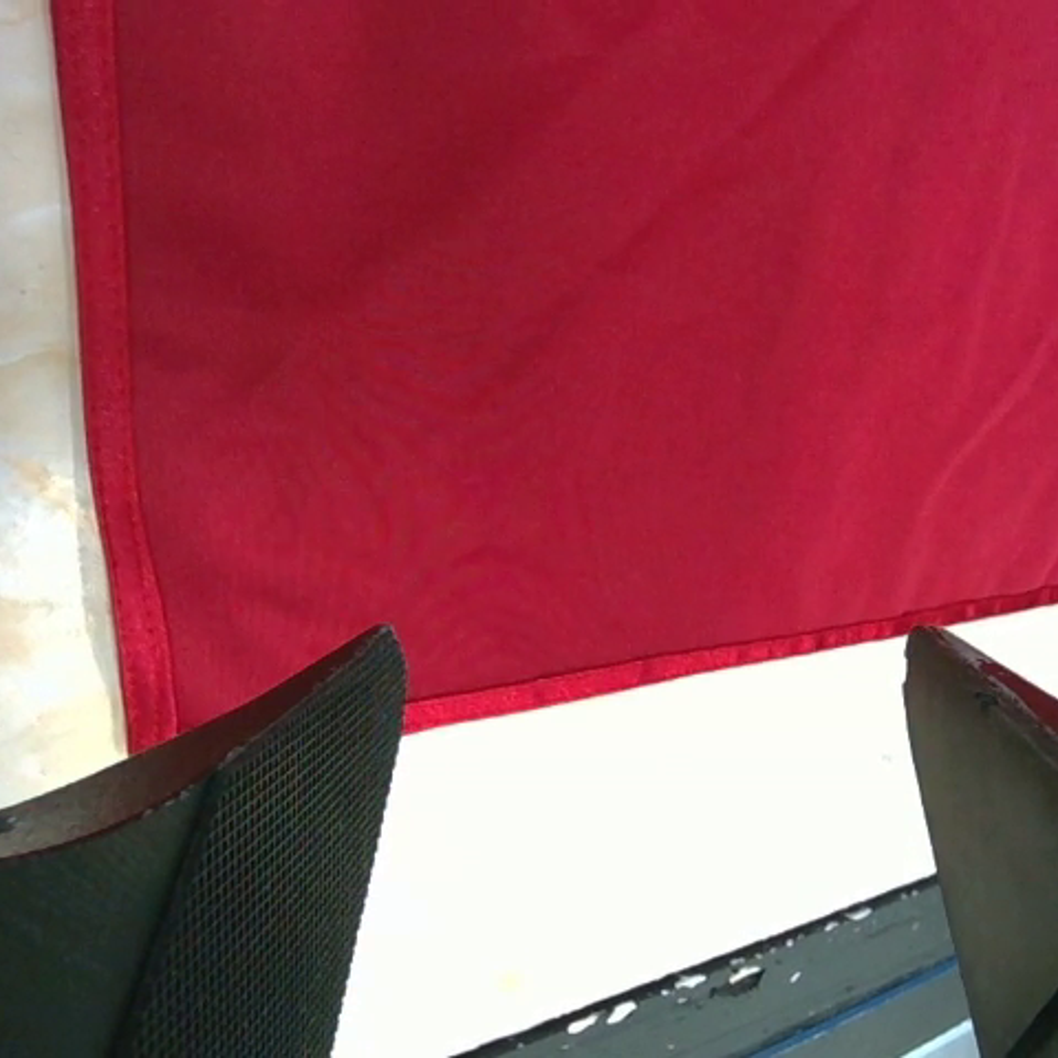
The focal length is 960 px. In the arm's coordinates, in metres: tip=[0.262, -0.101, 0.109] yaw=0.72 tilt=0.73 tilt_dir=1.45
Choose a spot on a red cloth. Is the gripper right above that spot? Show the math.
Red cloth: at (675, 340)
Going straight down, the gripper lands at: (428, 474)
Gap right in the image: about 0.069 m
Gap up in the image: about 0.024 m
Image right, in the arm's axes = (cos(yaw), sin(yaw)) = (cos(0.72), sin(0.72)) = (0.752, 0.659)
Image up, in the arm's axes = (-sin(yaw), cos(yaw)) = (-0.659, 0.752)
Move = gap right * image right + gap up * image up = 0.069 * (0.752, 0.659) + 0.024 * (-0.659, 0.752) = (0.036, 0.064) m
New position = tip + move = (0.262, -0.101) + (0.036, 0.064) = (0.298, -0.037) m
Distance to move = sqrt(0.036^2 + 0.064^2) = 0.073 m
Lined up (within 0.02 m)? 0.073 >= 0.02, so no
